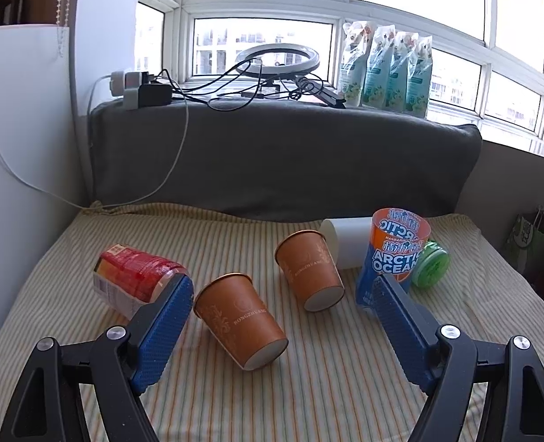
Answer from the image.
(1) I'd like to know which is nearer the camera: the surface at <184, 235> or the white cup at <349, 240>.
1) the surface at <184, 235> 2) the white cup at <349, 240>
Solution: 2)
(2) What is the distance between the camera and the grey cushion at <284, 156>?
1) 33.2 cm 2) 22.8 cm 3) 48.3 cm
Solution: 3)
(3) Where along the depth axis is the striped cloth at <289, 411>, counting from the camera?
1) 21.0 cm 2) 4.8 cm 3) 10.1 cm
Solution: 1)
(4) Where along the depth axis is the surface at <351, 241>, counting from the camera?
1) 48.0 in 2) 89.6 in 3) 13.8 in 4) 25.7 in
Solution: 3)
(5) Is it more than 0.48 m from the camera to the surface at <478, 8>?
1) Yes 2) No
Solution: 1)
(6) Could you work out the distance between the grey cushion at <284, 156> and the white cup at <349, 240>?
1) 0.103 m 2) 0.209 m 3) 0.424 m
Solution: 2)
